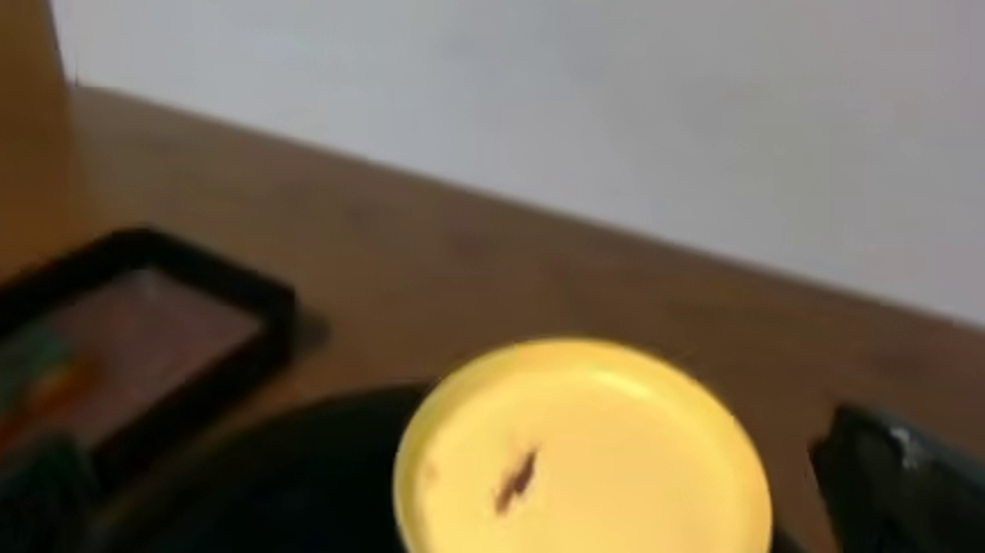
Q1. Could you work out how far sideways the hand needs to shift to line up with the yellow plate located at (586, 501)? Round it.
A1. It comes to 8 cm right.

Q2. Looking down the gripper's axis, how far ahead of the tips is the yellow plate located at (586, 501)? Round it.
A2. 22 cm.

